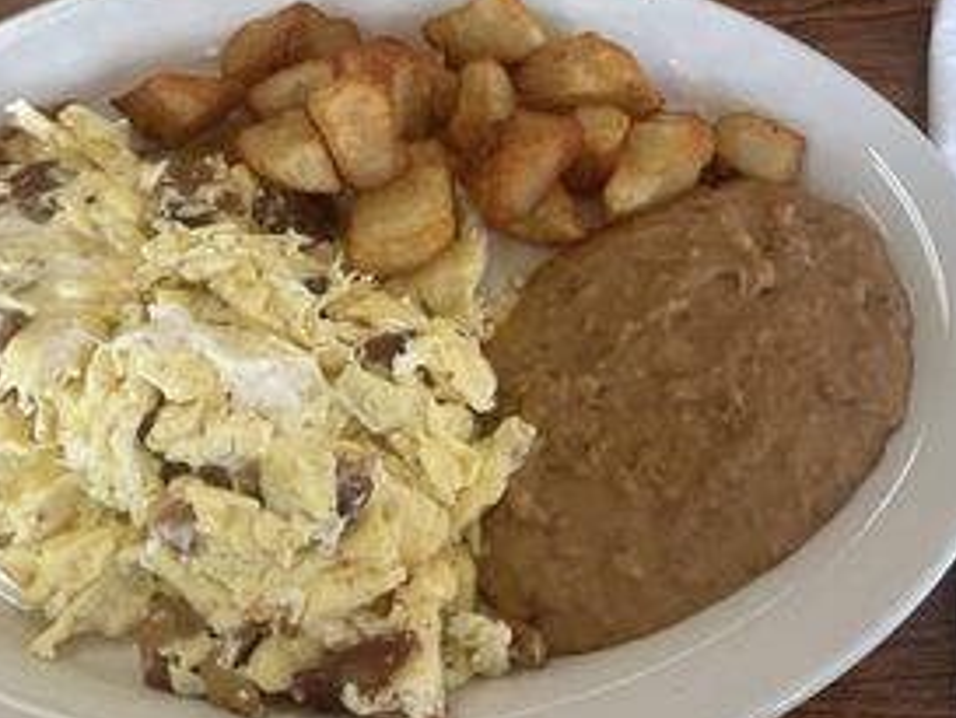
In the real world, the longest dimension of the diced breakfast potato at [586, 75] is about 37 mm.
